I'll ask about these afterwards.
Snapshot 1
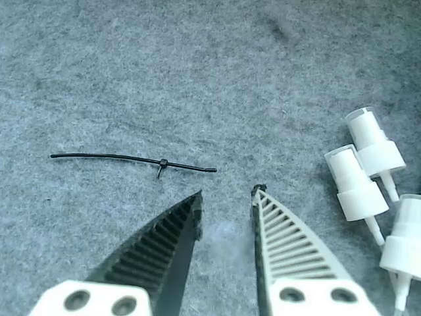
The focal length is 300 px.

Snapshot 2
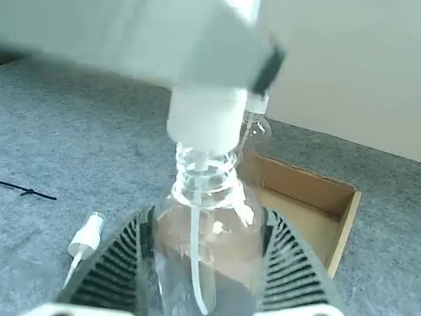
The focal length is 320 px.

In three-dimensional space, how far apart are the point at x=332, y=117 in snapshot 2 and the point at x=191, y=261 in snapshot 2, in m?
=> 0.408
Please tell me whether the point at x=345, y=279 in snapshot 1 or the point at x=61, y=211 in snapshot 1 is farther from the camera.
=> point at x=61, y=211 in snapshot 1
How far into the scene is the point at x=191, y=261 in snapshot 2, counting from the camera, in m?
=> 0.106
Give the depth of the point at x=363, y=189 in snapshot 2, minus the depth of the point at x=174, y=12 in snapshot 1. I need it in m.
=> 0.142
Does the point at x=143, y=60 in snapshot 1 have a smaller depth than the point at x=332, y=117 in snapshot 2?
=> Yes
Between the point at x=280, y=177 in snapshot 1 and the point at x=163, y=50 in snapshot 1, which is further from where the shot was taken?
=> point at x=163, y=50 in snapshot 1
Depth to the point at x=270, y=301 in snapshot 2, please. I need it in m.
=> 0.087
